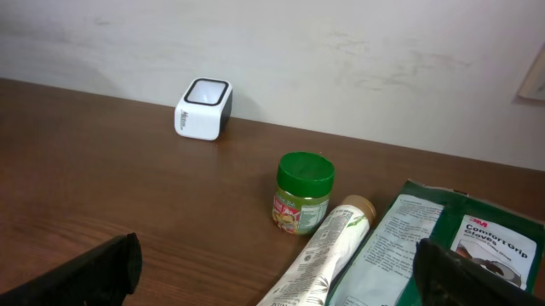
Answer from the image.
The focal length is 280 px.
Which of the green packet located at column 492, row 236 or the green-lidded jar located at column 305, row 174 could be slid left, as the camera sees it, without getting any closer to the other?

the green-lidded jar

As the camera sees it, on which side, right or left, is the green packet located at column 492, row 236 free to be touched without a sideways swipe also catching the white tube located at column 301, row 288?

right

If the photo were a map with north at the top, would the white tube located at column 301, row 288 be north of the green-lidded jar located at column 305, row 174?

no

